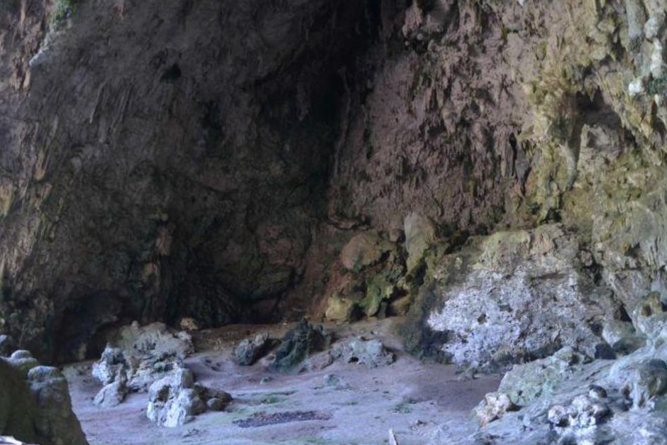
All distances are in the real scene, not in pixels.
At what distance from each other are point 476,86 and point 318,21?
5429 mm

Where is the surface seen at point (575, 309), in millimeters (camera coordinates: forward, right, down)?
(19159, 5663, 2023)

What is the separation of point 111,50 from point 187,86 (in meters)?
3.39

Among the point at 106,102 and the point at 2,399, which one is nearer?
the point at 2,399

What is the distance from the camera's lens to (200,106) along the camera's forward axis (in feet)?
78.6

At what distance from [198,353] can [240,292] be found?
451 cm

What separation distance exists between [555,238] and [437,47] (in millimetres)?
6097

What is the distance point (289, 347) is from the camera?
68.7 feet

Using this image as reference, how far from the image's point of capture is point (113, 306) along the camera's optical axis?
73.6 feet

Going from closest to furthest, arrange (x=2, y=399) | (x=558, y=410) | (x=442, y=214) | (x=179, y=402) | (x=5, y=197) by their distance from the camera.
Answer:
(x=2, y=399), (x=558, y=410), (x=179, y=402), (x=5, y=197), (x=442, y=214)

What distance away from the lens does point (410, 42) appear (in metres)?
23.4

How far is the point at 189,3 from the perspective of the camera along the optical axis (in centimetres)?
2037

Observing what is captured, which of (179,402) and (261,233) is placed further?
(261,233)

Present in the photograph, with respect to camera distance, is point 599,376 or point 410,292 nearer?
point 599,376

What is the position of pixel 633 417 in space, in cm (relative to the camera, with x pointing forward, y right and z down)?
(1079, 394, 257)

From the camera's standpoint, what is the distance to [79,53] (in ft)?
63.8

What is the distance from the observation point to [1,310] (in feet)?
65.9

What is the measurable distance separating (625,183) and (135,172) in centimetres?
1293

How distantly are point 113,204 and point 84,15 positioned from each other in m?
5.73

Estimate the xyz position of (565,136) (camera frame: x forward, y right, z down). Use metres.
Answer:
(17.32, 4.91, -1.81)

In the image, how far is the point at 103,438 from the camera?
15325 millimetres

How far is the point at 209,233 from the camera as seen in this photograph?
995 inches

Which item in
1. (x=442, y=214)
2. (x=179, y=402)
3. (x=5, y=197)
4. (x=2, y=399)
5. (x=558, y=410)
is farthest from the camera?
(x=442, y=214)
